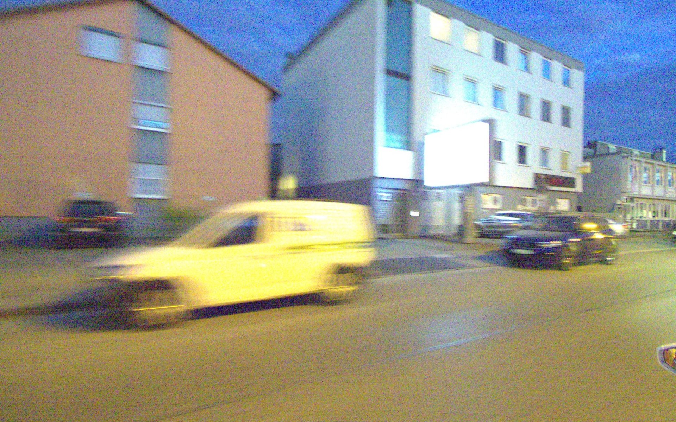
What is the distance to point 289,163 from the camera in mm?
28250

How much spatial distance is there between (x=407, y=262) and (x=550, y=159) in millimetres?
21076

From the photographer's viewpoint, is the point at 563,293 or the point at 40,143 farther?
the point at 40,143

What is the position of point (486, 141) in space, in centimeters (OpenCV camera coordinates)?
(637, -303, 1514)

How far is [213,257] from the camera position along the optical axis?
504cm

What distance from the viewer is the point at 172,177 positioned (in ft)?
54.9

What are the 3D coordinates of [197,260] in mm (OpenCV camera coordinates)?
(-2033, 638, 4916)

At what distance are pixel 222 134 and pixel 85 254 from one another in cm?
926

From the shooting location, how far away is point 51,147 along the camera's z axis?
569 inches

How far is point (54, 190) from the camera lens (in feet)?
47.6

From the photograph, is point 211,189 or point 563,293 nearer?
point 563,293

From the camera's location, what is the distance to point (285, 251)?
556cm

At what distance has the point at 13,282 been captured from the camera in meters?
6.68

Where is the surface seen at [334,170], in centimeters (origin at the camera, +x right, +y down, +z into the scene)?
(-39, -259, 2179)

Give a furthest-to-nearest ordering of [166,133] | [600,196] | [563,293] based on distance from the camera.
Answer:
[600,196], [166,133], [563,293]

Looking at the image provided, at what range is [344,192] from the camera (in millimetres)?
20736

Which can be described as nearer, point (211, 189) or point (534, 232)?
point (534, 232)

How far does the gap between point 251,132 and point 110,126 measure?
6359 mm

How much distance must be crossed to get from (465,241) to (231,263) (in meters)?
13.3

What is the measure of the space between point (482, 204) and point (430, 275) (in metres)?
15.1

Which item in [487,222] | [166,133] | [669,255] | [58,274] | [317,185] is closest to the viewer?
[58,274]

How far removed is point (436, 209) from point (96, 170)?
56.0 feet

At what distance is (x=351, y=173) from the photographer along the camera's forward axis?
65.9ft
